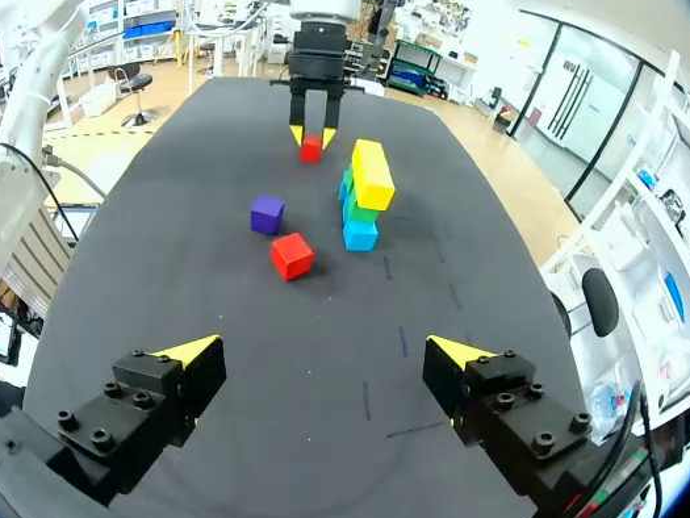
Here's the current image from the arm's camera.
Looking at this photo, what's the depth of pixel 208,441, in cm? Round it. 16 cm
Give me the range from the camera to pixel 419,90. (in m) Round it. 3.51 m
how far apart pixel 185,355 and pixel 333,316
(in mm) 192 mm
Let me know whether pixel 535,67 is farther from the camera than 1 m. Yes
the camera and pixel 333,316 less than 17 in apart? Yes
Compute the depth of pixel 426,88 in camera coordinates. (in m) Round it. 3.60 m
